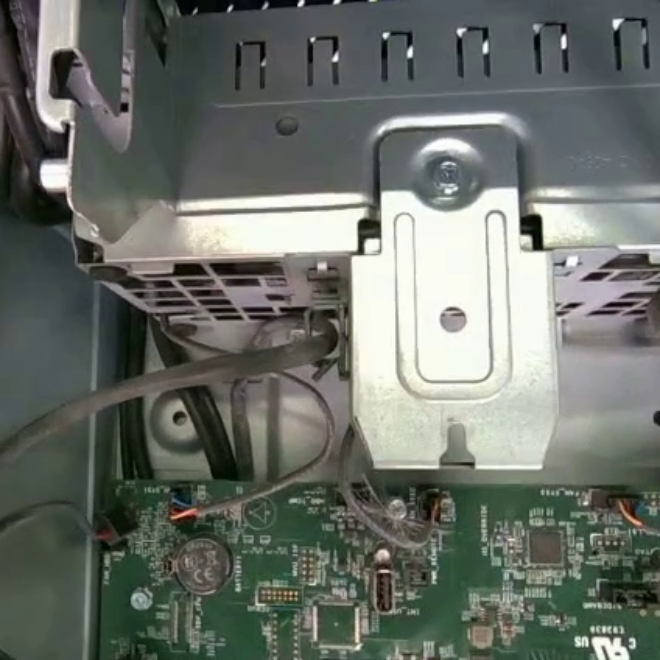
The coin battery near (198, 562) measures 2.1cm across.
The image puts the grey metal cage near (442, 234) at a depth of 14.9cm.
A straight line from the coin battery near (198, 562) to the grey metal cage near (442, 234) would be 14.2cm long.
